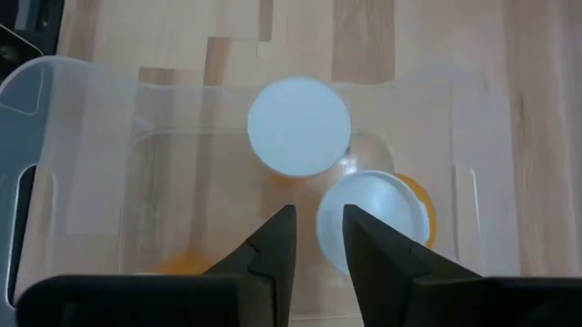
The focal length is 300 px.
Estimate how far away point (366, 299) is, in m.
0.081
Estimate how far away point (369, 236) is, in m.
0.078
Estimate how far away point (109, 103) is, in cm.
19.1
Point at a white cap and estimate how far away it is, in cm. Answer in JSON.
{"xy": [300, 127], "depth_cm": 12.6}
